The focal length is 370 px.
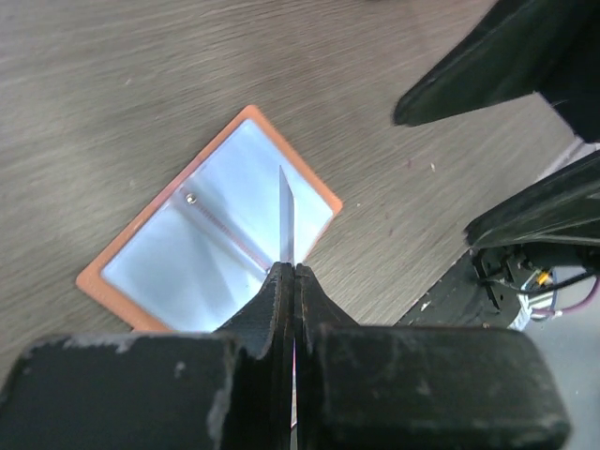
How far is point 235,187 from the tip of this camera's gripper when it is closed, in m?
0.111

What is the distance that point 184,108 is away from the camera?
23.5cm

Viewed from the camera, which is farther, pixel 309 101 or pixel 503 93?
pixel 309 101

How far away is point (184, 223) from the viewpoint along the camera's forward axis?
22.2cm

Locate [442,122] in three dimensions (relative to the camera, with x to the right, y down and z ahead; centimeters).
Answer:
(14.8, -11.0, 38.4)

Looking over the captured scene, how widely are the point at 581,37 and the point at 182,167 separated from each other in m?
0.209

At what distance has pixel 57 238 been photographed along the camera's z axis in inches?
7.54

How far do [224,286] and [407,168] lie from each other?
0.209 meters

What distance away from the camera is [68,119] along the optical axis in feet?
0.655

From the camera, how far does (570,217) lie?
4.84 inches

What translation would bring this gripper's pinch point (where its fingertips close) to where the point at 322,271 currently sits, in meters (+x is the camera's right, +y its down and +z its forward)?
(0.020, 0.016, 0.134)

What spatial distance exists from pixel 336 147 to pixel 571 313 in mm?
434

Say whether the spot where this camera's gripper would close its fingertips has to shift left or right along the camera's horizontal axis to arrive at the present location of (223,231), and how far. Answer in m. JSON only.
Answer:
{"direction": "left", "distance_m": 0.046}

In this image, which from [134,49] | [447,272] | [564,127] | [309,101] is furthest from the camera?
[564,127]

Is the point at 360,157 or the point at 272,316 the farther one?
the point at 360,157

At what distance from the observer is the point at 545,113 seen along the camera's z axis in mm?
522

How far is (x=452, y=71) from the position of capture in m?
0.142

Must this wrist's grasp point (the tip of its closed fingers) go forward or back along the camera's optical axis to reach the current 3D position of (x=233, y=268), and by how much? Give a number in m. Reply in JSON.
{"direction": "forward", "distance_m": 0.087}

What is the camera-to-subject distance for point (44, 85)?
0.195 meters

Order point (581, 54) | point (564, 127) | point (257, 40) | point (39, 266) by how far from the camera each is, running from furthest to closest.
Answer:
point (564, 127) > point (257, 40) > point (39, 266) > point (581, 54)

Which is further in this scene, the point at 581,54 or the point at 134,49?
the point at 134,49

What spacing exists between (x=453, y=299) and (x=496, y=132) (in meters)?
0.219

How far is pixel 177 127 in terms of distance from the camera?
23.2cm

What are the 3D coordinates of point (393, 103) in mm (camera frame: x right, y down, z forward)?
(87, -116, 345)

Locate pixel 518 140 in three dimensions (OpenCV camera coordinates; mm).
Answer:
(282, -112, 472)

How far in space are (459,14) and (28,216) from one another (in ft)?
1.533

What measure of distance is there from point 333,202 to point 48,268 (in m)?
0.189
